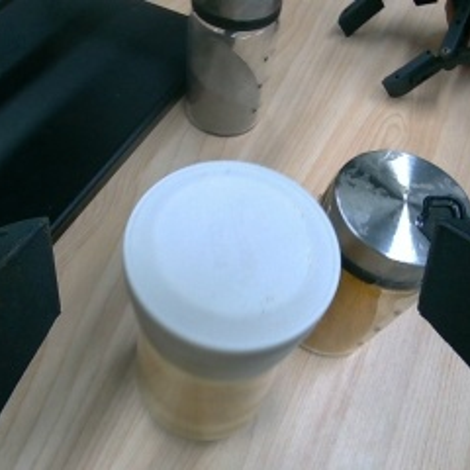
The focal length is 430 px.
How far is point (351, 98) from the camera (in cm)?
37.2
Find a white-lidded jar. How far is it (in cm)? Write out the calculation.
Position in the image: (230, 249)
Edges: (135, 310), (335, 284)
Apparent span = √((335 − 135)² + (310 − 284)²) = 202 px
Actual span ≈ 5.5 cm
Depth = focal length × actual span ÷ apparent span = 430 × 5.5 ÷ 202 = 11.7 cm
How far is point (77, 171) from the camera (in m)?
0.296
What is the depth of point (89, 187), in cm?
29.0
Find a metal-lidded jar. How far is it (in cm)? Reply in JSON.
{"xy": [232, 24], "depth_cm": 27.0}
